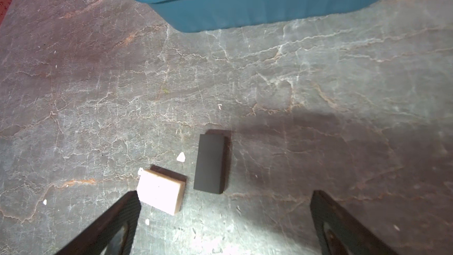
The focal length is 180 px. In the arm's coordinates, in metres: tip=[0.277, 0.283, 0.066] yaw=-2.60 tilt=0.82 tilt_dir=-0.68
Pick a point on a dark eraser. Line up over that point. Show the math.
Dark eraser: at (209, 171)
Spot straight below the gripper: (248, 188)
Offset right in the picture ≈ -0.031 m
Offset up in the picture ≈ 0.011 m
Picture right, in the arm's axes = (cos(yaw), sin(yaw)) = (cos(-2.60), sin(-2.60)) = (-0.857, -0.516)
Picture up, in the arm's axes = (-sin(yaw), cos(yaw)) = (0.516, -0.857)
Move = offset right × picture right + offset up × picture up = -0.031 × (-0.857, -0.516) + 0.011 × (0.516, -0.857) = (0.032, 0.007) m
Goal = tip + move = (0.277, 0.283) + (0.032, 0.007) = (0.309, 0.290) m
Distance to move = √(0.032² + 0.007²) = 0.033 m
Lined up before moving (within 0.02 m)? 0.033 ≥ 0.02, so no
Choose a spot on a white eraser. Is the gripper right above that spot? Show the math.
White eraser: at (160, 191)
Spot straight below the gripper: (248, 188)
Offset right in the picture ≈ -0.077 m
Offset up in the picture ≈ -0.006 m
Picture right, in the arm's axes = (cos(yaw), sin(yaw)) = (cos(-2.60), sin(-2.60)) = (-0.857, -0.516)
Picture up, in the arm's axes = (-sin(yaw), cos(yaw)) = (0.516, -0.857)
Move = offset right × picture right + offset up × picture up = -0.077 × (-0.857, -0.516) + (-0.006) × (0.516, -0.857) = (0.063, 0.045) m
Goal = tip + move = (0.277, 0.283) + (0.063, 0.045) = (0.340, 0.328) m
Distance to move = √(0.063² + 0.045²) = 0.077 m
Lined up (within 0.02 m)? 0.077 ≥ 0.02, so no
